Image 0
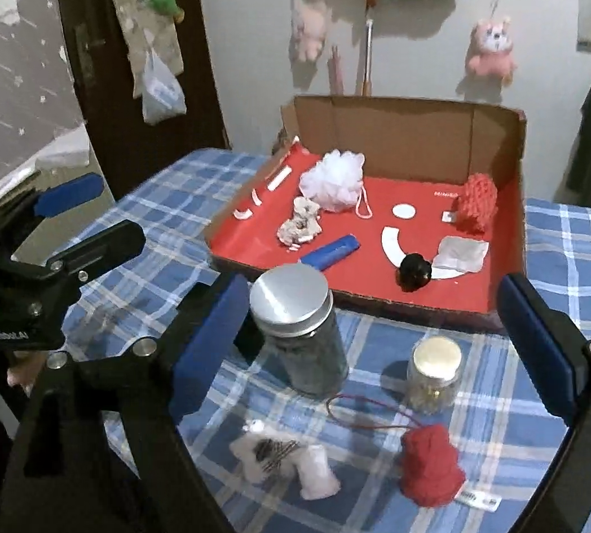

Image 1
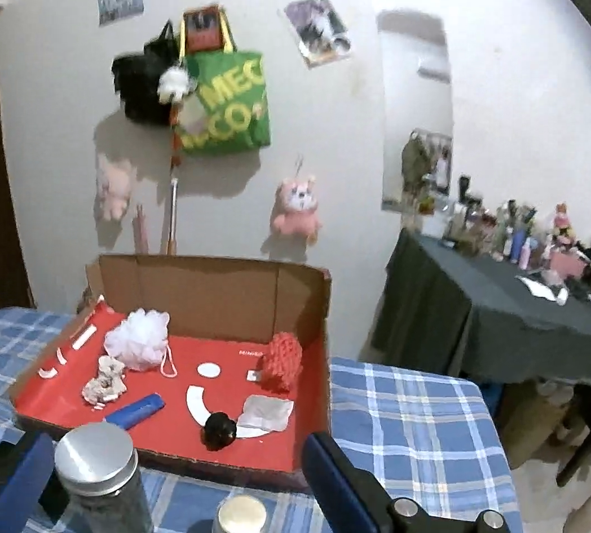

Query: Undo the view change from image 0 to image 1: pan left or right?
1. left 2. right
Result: 1
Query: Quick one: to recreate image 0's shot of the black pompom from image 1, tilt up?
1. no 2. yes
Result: 1
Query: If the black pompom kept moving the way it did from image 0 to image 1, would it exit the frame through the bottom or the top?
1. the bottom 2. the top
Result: 1
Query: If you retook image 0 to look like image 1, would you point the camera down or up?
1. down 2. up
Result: 2
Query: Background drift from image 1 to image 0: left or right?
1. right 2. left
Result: 1
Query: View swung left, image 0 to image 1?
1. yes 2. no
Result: 2
